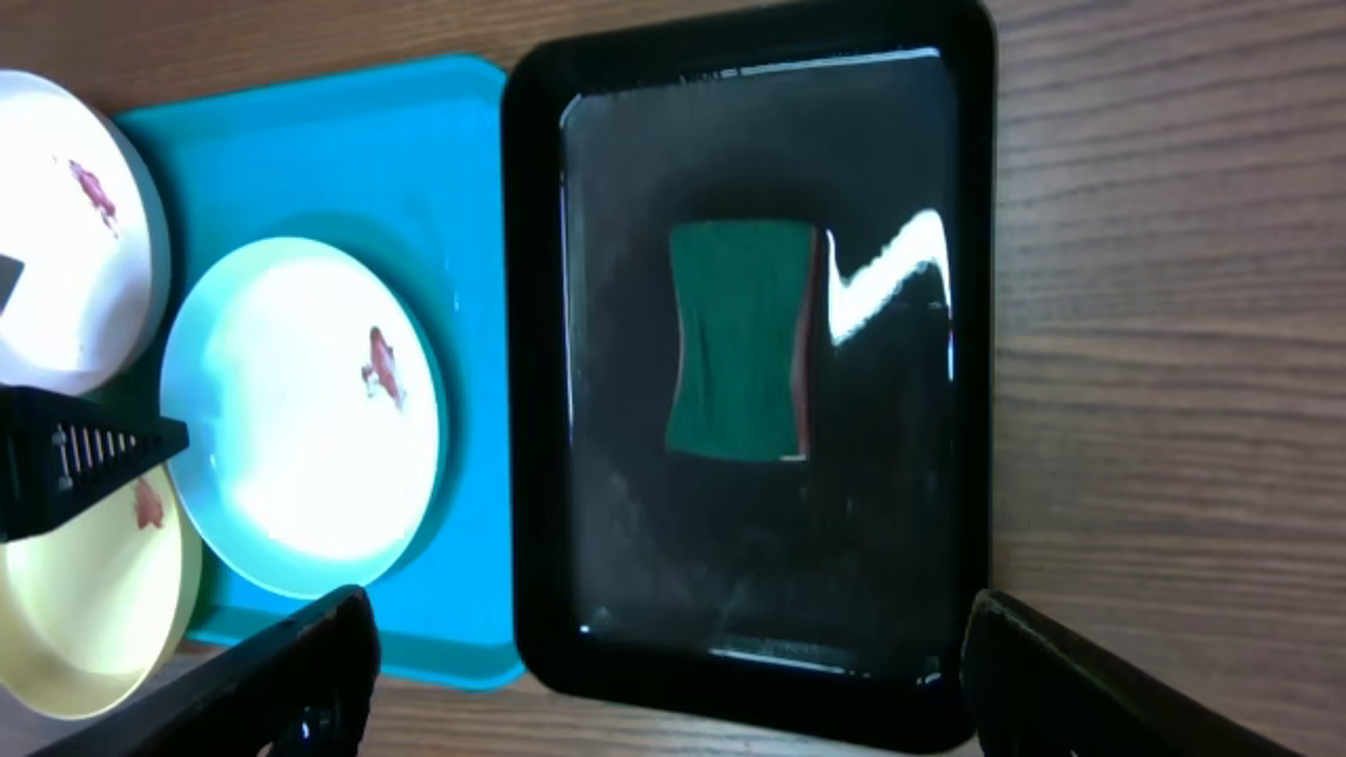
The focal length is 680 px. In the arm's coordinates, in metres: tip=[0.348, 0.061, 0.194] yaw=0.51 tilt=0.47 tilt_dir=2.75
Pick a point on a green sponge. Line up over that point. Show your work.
Green sponge: at (741, 261)
Going straight down, the gripper lands at: (808, 436)
Gap right in the picture ≈ -0.026 m
Gap up in the picture ≈ 0.067 m
Picture right, in the arm's axes = (cos(yaw), sin(yaw)) = (cos(0.51), sin(0.51)) = (0.873, 0.488)
Picture up, in the arm's axes = (-sin(yaw), cos(yaw)) = (-0.488, 0.873)
Move = gap right × picture right + gap up × picture up = -0.026 × (0.873, 0.488) + 0.067 × (-0.488, 0.873) = (-0.055, 0.046) m
Target = tip + move = (0.348, 0.061) + (-0.055, 0.046) = (0.293, 0.107) m
Length of the move = √((-0.055)² + 0.046²) = 0.072 m
Already lined up (within 0.02 m)? 0.072 ≥ 0.02, so no
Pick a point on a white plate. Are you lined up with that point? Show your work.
White plate: at (306, 469)
Going straight down, the gripper lands at: (808, 436)
Gap right in the picture ≈ -0.273 m
Gap up in the picture ≈ -0.037 m
Picture right, in the arm's axes = (cos(yaw), sin(yaw)) = (cos(0.51), sin(0.51)) = (0.873, 0.488)
Picture up, in the arm's axes = (-sin(yaw), cos(yaw)) = (-0.488, 0.873)
Move = gap right × picture right + gap up × picture up = -0.273 × (0.873, 0.488) + (-0.037) × (-0.488, 0.873) = (-0.220, -0.166) m
Target = tip + move = (0.348, 0.061) + (-0.220, -0.166) = (0.128, -0.105) m
Length of the move = √((-0.220)² + (-0.166)²) = 0.276 m
Lined up (within 0.02 m)? 0.276 ≥ 0.02, so no
